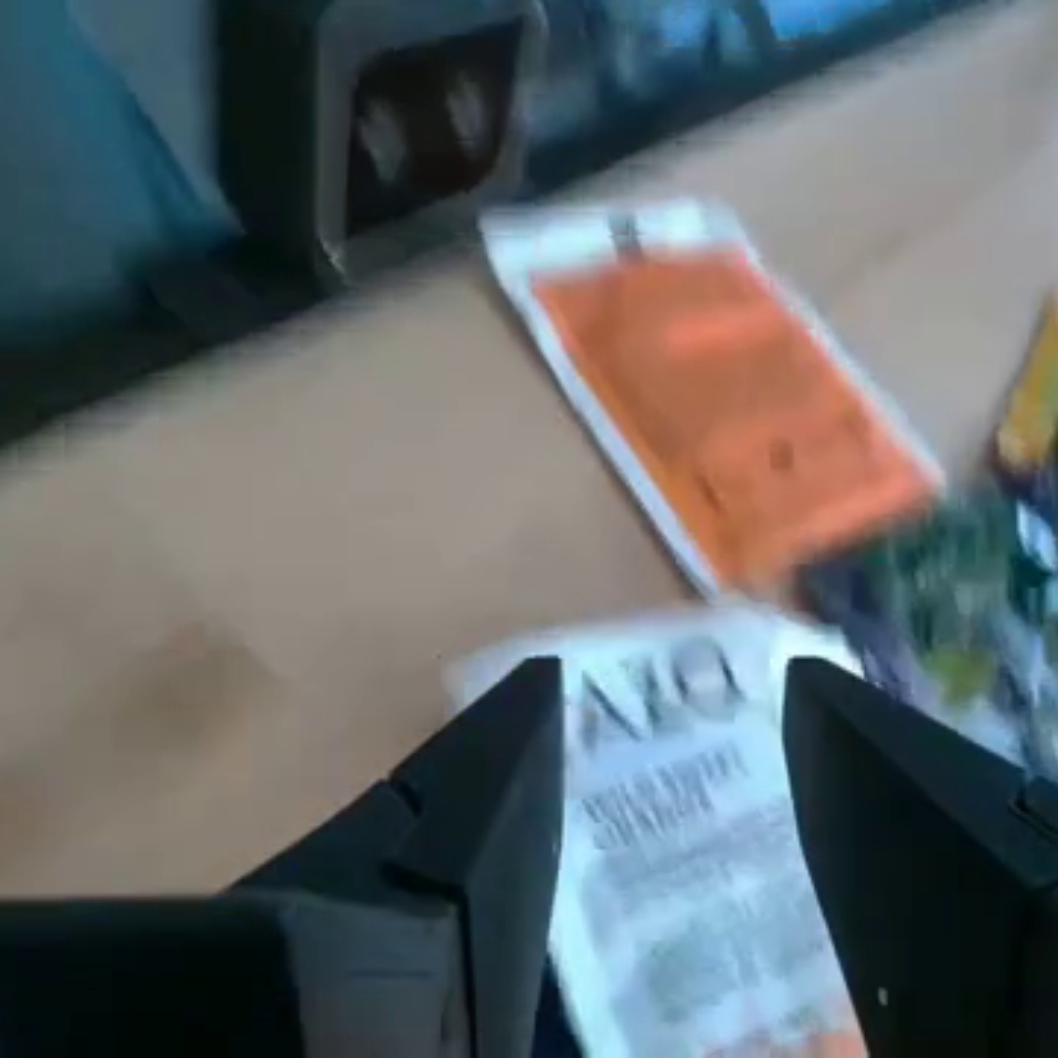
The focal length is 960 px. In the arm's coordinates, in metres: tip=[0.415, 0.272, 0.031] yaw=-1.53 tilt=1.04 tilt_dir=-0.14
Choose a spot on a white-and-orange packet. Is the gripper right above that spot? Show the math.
White-and-orange packet: at (671, 812)
Spot straight below the gripper: (627, 775)
Error right in the picture: about 0.007 m
Error up in the picture: about -0.004 m
Picture right, in the arm's axes = (cos(yaw), sin(yaw)) = (cos(-1.53), sin(-1.53)) = (0.041, -0.999)
Picture up, in the arm's axes = (-sin(yaw), cos(yaw)) = (0.999, 0.041)
Move = error right * picture right + error up * picture up = 0.007 * (0.041, -0.999) + (-0.004) * (0.999, 0.041) = (-0.004, -0.007) m
New position = tip + move = (0.415, 0.272) + (-0.004, -0.007) = (0.411, 0.265) m
Distance to move = sqrt((-0.004)^2 + (-0.007)^2) = 0.008 m
Lined up (within 0.02 m)? 0.008 < 0.02, so yes
